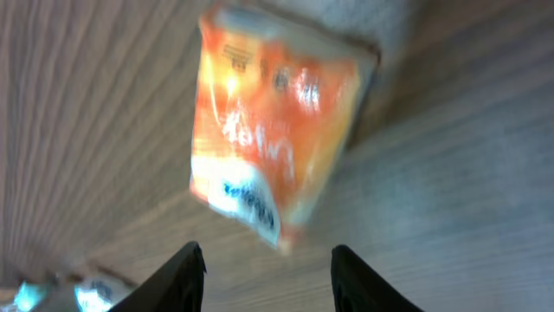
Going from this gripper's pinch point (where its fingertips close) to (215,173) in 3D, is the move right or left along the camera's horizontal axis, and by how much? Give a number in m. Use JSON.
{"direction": "left", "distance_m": 0.022}

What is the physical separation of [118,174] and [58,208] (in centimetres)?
10.7

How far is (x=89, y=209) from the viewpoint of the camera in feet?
0.71

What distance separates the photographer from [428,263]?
12.7 centimetres

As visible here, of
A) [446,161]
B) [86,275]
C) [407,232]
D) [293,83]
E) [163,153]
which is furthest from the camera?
[86,275]

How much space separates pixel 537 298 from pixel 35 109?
0.911ft

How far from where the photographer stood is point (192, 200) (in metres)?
0.16

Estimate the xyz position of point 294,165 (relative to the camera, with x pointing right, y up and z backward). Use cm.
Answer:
(0.6, -0.3, -8.4)

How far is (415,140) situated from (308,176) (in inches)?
1.74

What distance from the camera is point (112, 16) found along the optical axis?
0.12 meters

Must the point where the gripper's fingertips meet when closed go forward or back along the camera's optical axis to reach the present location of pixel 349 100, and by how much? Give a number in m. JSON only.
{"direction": "back", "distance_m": 0.024}

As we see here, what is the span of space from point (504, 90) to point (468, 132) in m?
0.02

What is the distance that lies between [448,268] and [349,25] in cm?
11.2

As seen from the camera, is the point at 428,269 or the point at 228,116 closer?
the point at 228,116

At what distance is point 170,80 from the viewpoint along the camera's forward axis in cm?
12.4

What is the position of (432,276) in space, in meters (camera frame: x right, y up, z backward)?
(0.074, -0.057, -0.130)

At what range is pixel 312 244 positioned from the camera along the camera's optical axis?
0.15 m

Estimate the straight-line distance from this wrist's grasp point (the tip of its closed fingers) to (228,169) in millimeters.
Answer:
34

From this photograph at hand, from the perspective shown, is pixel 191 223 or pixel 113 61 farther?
pixel 191 223

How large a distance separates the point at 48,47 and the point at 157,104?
0.214 feet

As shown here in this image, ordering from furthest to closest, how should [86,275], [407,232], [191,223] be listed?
1. [86,275]
2. [191,223]
3. [407,232]

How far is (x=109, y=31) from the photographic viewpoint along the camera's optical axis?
0.12 metres

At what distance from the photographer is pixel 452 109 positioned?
9.0 cm

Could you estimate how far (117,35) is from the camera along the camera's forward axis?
122mm

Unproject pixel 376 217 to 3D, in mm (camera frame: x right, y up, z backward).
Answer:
(45, -28, -124)

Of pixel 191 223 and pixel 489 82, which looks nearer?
pixel 489 82

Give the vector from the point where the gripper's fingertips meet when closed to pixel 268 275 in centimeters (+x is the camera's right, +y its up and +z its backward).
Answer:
(-0.3, -4.1, -8.1)
